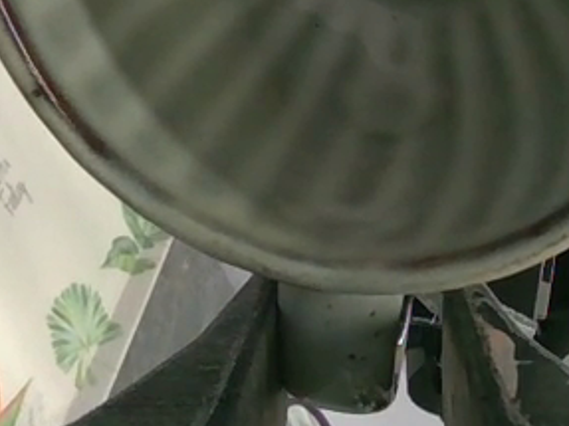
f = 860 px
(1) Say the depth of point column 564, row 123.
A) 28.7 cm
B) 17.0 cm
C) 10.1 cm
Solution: C)
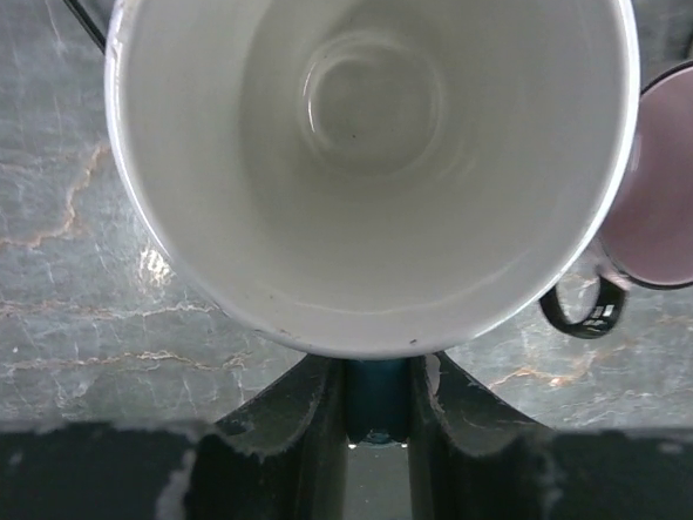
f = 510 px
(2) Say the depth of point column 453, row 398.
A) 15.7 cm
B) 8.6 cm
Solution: B)
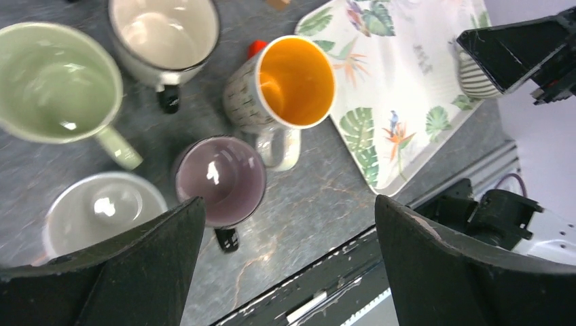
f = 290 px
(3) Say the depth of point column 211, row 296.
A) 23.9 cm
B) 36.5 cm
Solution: B)
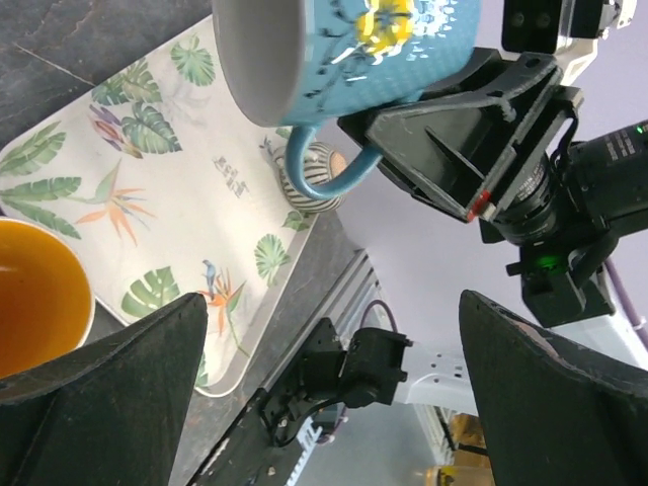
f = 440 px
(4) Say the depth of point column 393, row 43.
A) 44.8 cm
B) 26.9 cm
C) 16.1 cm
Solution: C)
